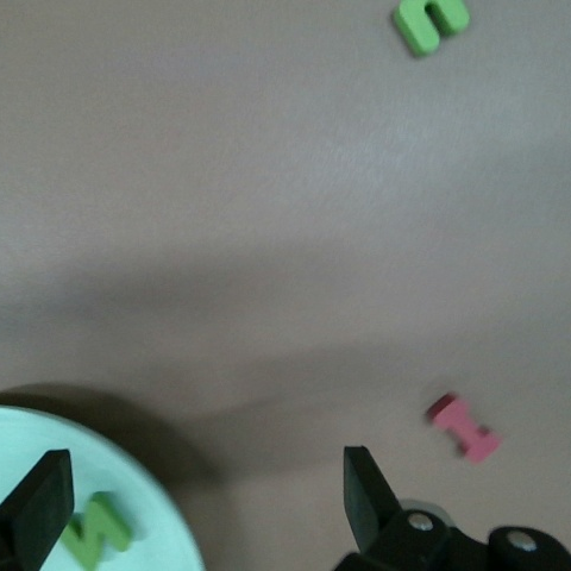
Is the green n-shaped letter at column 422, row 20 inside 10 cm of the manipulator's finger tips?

no

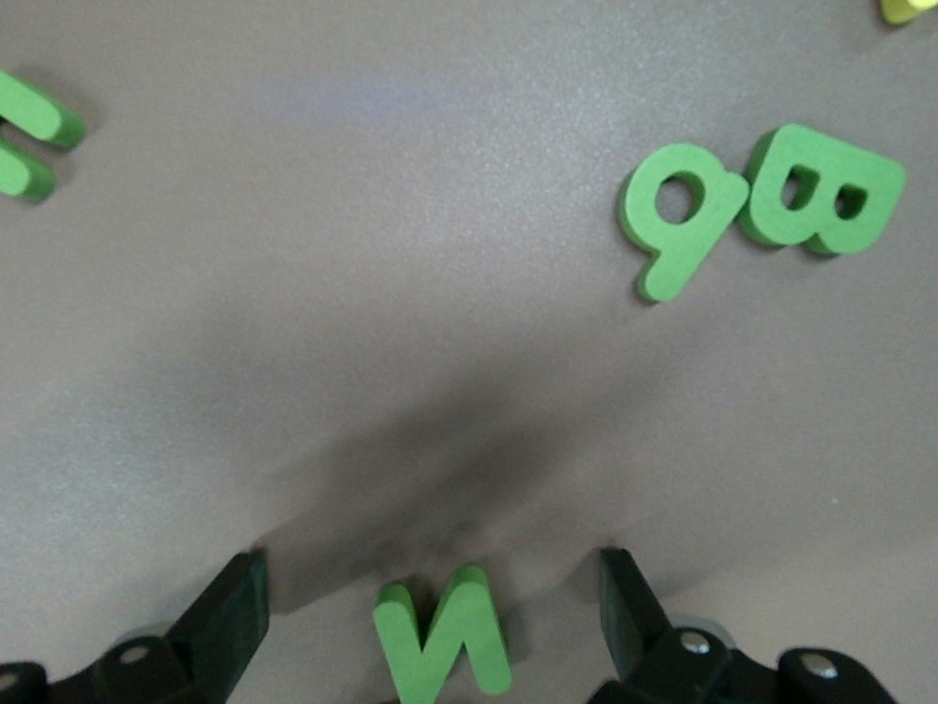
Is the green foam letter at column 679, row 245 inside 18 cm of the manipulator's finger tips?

yes

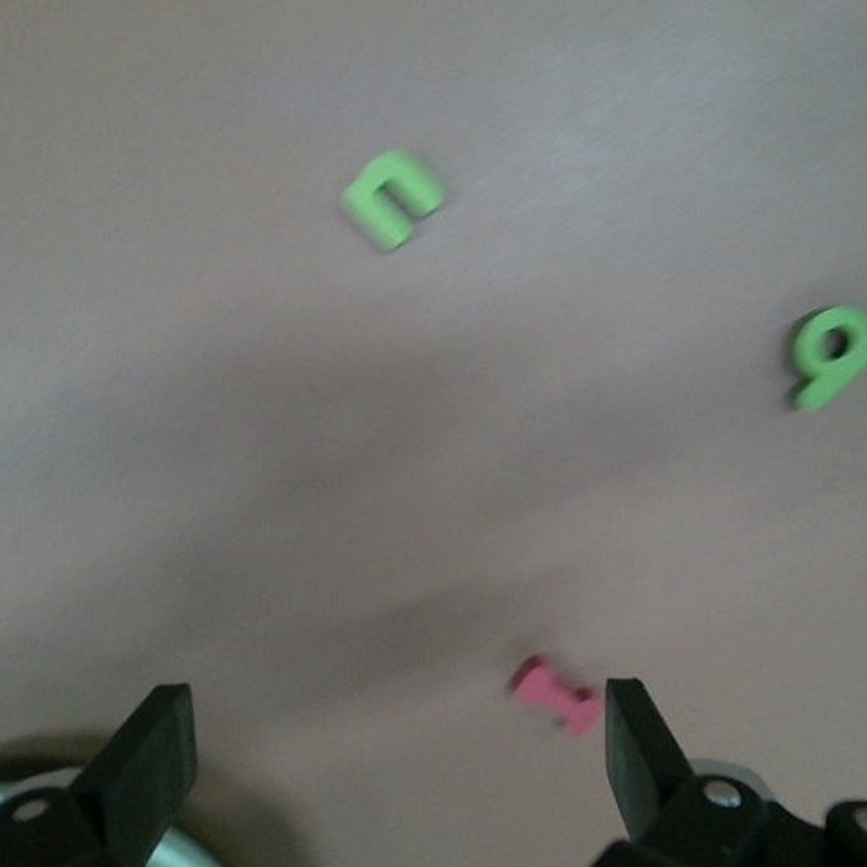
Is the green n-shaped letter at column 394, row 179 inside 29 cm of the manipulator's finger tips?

yes

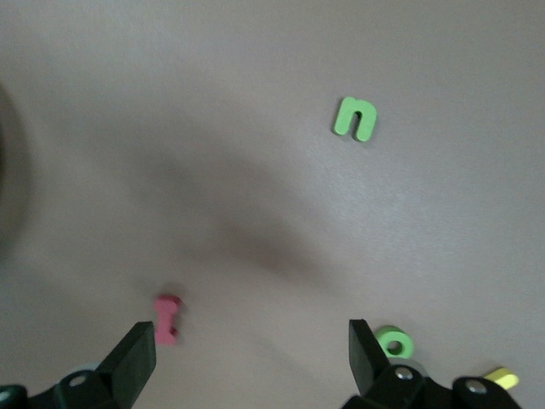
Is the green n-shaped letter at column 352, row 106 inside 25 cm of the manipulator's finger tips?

yes

